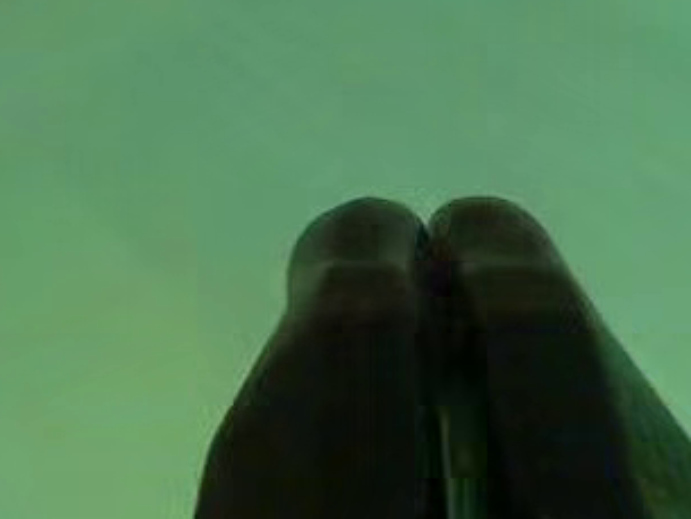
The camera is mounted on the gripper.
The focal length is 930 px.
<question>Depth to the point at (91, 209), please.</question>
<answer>30.4 centimetres</answer>
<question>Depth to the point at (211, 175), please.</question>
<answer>30.2 centimetres</answer>
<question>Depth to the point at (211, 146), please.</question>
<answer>30.9 centimetres</answer>
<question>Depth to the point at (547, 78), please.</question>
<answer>29.9 centimetres</answer>
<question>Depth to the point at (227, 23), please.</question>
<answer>34.0 centimetres</answer>
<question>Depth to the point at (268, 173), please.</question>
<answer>29.9 centimetres</answer>
